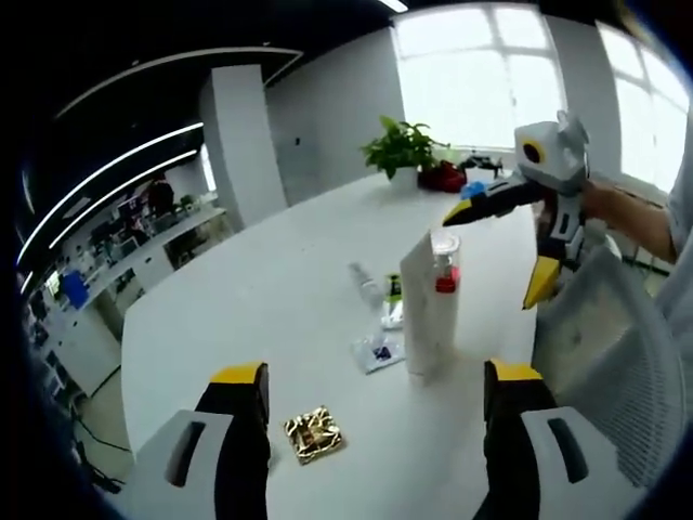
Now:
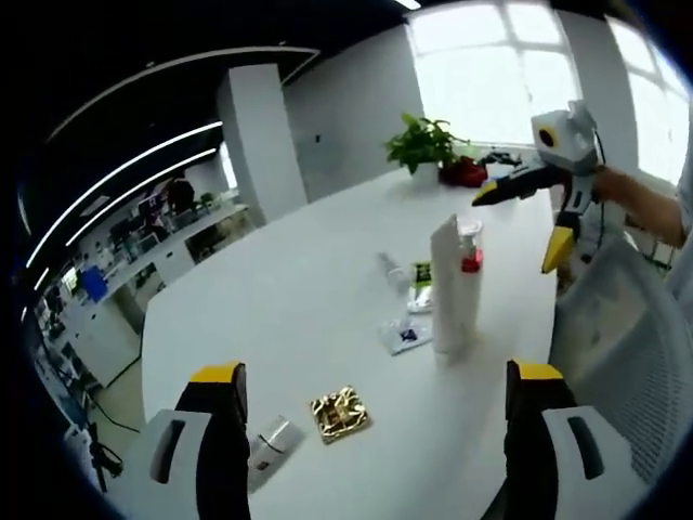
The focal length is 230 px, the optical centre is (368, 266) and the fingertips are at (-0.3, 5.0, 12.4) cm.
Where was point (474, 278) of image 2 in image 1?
[450, 298]
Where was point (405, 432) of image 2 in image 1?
[380, 453]
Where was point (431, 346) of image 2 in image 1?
[405, 366]
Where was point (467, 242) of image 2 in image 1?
[442, 261]
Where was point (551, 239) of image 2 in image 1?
[534, 271]
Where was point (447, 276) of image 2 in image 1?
[420, 298]
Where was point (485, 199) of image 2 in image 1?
[459, 219]
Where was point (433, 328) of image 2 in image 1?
[406, 348]
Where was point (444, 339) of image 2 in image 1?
[418, 360]
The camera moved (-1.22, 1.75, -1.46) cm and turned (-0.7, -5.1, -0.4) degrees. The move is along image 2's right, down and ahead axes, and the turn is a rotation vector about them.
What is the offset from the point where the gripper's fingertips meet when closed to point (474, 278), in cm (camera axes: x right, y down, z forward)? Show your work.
Same point in image 1: (450, 298)
Lens distortion: small
Corrected for the turn = (450, 298) rotated by (0.7, 5.1, 0.4) degrees = (474, 297)
Parallax in y = 297 − 278 = 19 px
Pixels from centre = 297 − 266 = 31 px
Depth = (focal length × move down − pixels from centre × move ahead) ÷ parallax = (230 × 1.75 − 31 × (-1.46)) ÷ 19 = (402.5 − (-45.26)) ÷ 19 = 447.76 ÷ 19 = 23.6 cm
Right of the camera ≈ 11.7 cm
Down from the camera ≈ 1.3 cm
From the fingertips = (right, down, depth) − fingertips = (11.7, 1.3, 23.6) − (-0.3, 5.0, 12.4) = (12.0, -3.7, 11.2) cm
If I closed now, would that point be between the fingertips? no
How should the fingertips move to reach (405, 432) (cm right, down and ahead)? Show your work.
Same point in image 1: (380, 453)
Lens distortion: too large to triangulate
Depth by eye ≈ 20.0 cm
Right of the camera ≈ 4.0 cm
Down from the camera ≈ 18.0 cm
From the fingertips = (right, down, depth) − fingertips = (4.0, 18.0, 20.0) − (-0.3, 5.0, 12.4) = (4.3, 13.0, 7.6) cm
If I closed now, would that point be between the fingertips? no
